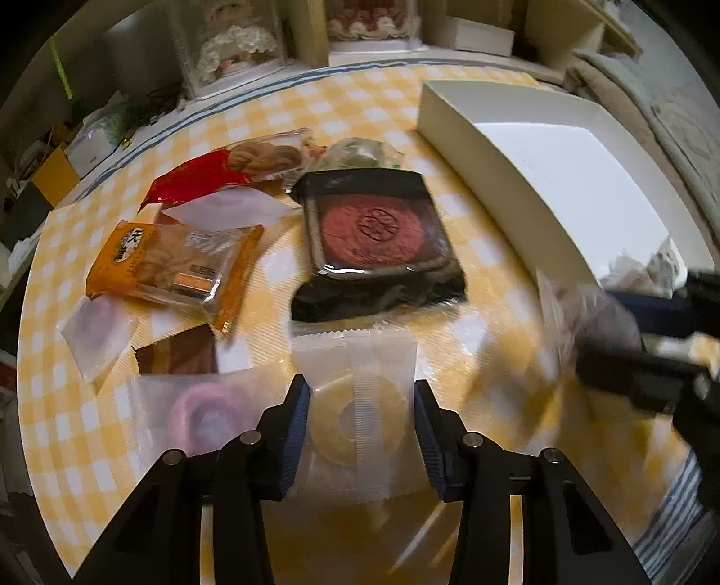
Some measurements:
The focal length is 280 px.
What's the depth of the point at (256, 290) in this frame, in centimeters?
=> 14.7 cm
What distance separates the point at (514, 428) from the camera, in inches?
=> 4.8 in
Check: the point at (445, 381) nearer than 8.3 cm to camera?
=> No
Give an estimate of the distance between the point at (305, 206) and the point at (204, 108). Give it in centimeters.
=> 27.4 cm
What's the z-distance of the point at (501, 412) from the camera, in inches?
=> 4.9 in
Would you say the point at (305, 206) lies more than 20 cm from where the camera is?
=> No
